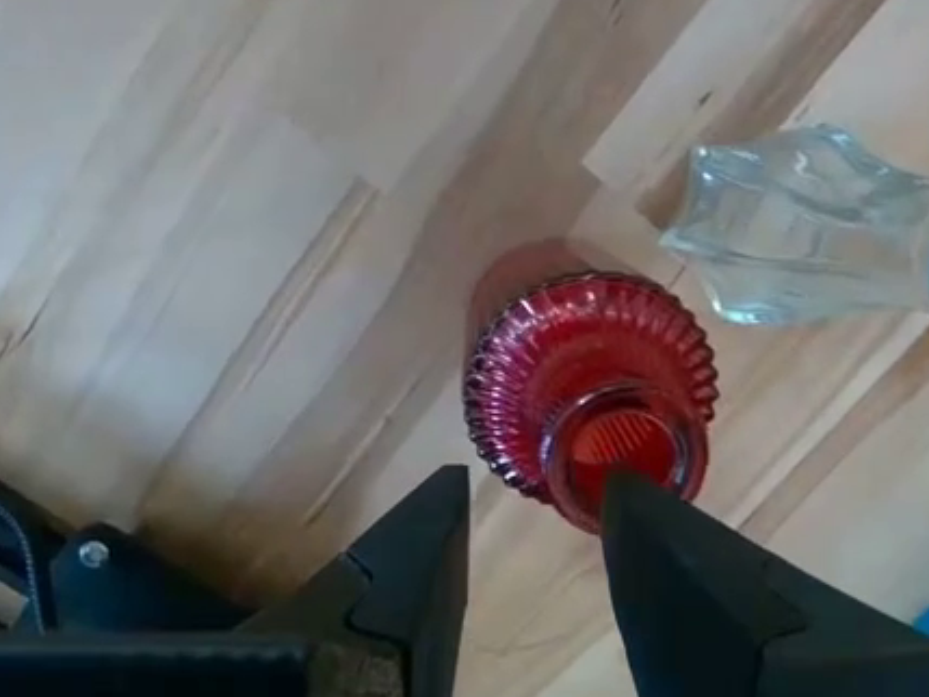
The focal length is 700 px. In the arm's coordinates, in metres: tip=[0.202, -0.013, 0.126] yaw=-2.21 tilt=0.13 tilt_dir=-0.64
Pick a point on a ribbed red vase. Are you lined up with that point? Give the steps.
Ribbed red vase: at (592, 392)
Going straight down, the gripper lands at: (537, 464)
Offset right in the image ~ 0.010 m
Offset up in the image ~ 0.012 m
Image right, in the arm's axes = (cos(yaw), sin(yaw)) = (cos(-2.21), sin(-2.21)) = (-0.597, -0.803)
Image up, in the arm's axes = (-sin(yaw), cos(yaw)) = (0.803, -0.597)
Move = offset right * image right + offset up * image up = 0.010 * (-0.597, -0.803) + 0.012 * (0.803, -0.597) = (0.004, -0.015) m
New position = tip + move = (0.202, -0.013) + (0.004, -0.015) = (0.206, -0.028) m
Distance to move = sqrt(0.004**2 + (-0.015)**2) = 0.016 m
Lined up (within 0.02 m)? 0.016 < 0.02, so yes
